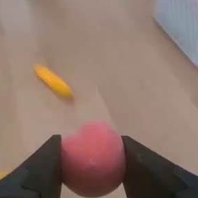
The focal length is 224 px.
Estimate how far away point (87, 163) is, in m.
0.093
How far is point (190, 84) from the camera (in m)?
0.265
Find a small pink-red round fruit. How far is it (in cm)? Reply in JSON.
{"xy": [92, 158], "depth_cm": 9.3}
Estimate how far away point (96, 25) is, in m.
0.336
